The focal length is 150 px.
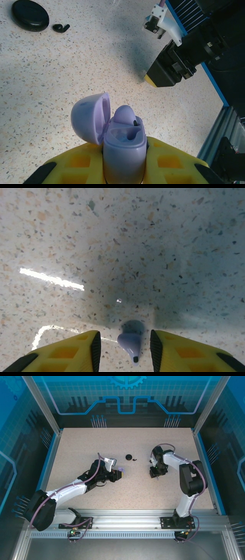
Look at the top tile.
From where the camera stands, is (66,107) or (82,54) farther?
(82,54)

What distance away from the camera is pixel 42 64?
219 millimetres

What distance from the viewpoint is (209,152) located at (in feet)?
1.302

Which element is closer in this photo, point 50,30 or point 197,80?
point 50,30

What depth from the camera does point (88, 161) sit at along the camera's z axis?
69 mm

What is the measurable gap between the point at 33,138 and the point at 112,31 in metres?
0.264

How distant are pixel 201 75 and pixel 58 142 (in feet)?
1.752

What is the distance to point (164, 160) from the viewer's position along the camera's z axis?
6.8 cm

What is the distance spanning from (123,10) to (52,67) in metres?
0.270

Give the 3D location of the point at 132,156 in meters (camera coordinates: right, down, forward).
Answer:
(0.004, 0.027, 0.061)

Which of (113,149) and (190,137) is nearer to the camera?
(113,149)

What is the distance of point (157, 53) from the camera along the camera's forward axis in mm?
417

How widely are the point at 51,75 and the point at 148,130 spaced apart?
200mm

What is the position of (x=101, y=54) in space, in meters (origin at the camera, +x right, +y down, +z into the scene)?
(-0.041, -0.074, 0.294)

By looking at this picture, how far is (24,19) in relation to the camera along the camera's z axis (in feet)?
0.686

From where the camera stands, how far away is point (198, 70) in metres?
0.547

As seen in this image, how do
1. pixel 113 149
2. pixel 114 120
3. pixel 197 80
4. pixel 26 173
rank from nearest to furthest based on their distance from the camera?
pixel 113 149 < pixel 114 120 < pixel 26 173 < pixel 197 80

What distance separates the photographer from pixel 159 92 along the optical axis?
360 mm

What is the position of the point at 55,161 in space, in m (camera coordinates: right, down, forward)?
(-0.029, 0.030, 0.063)

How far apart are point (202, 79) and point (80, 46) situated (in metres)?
0.450

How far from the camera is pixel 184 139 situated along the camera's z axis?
13.74 inches

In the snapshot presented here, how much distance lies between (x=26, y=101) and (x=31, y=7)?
0.142 m

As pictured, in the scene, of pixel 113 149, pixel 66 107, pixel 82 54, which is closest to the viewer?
pixel 113 149
